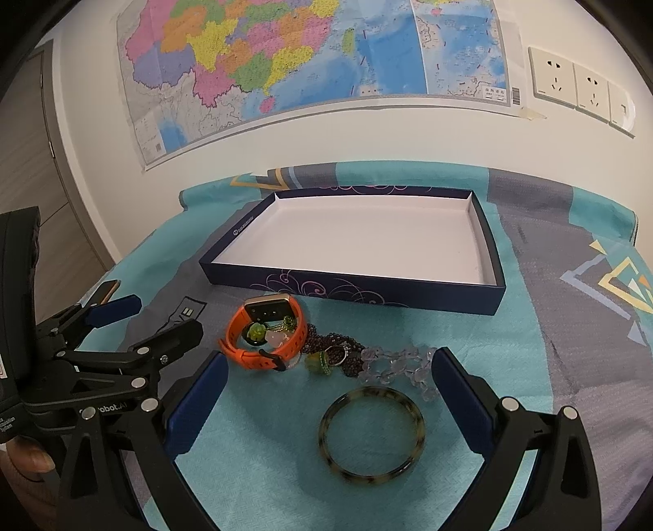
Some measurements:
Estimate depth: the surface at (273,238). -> That's 31.9 centimetres.
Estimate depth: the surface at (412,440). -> That's 11.9 centimetres.
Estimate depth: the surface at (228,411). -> That's 15.2 centimetres.
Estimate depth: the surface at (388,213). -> That's 31.3 centimetres.
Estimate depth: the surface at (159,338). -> That's 11.4 centimetres.
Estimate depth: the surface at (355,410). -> That's 14.2 centimetres.
